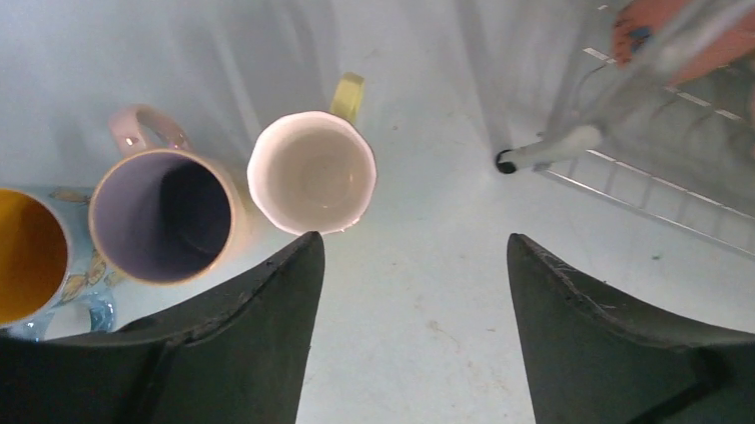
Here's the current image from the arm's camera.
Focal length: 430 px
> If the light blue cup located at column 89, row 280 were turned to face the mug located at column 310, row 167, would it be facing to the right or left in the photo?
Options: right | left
right
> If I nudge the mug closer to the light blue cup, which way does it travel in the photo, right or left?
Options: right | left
left
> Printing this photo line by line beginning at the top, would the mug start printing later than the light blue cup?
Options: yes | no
no
